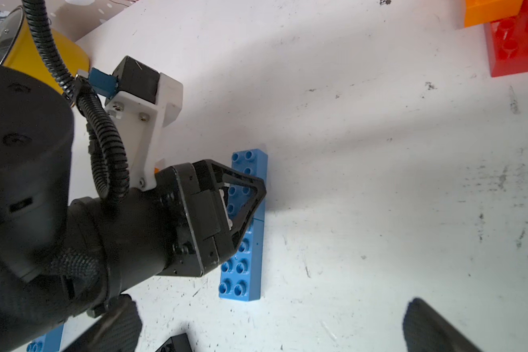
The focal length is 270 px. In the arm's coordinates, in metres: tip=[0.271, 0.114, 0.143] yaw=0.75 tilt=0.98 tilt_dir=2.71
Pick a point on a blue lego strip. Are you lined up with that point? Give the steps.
Blue lego strip: at (253, 254)
Going straight down, the gripper lands at: (361, 298)
Gap right in the picture ≈ -0.083 m
Gap up in the picture ≈ 0.031 m
Picture right, in the arm's axes = (cos(yaw), sin(yaw)) = (cos(0.75), sin(0.75)) = (0.732, 0.682)
Picture up, in the arm's axes = (-sin(yaw), cos(yaw)) = (-0.682, 0.732)
Move = gap right × picture right + gap up × picture up = -0.083 × (0.732, 0.682) + 0.031 × (-0.682, 0.732) = (-0.082, -0.034) m
Target = tip + move = (0.271, 0.114) + (-0.082, -0.034) = (0.189, 0.080) m
Length of the move = √((-0.082)² + (-0.034)²) = 0.089 m
Lined up (within 0.02 m)? 0.089 ≥ 0.02, so no
